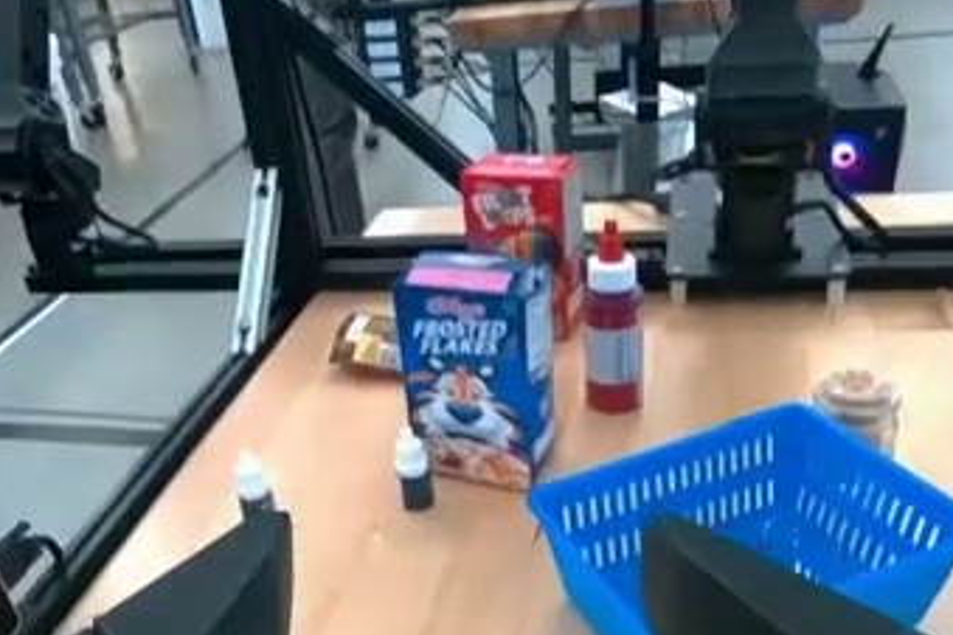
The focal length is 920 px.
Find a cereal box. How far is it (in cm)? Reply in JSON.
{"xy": [473, 296], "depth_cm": 45.8}
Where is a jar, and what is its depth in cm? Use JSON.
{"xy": [856, 394], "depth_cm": 44.5}
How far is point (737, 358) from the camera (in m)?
0.599
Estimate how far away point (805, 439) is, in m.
0.441
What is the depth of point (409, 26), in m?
2.036
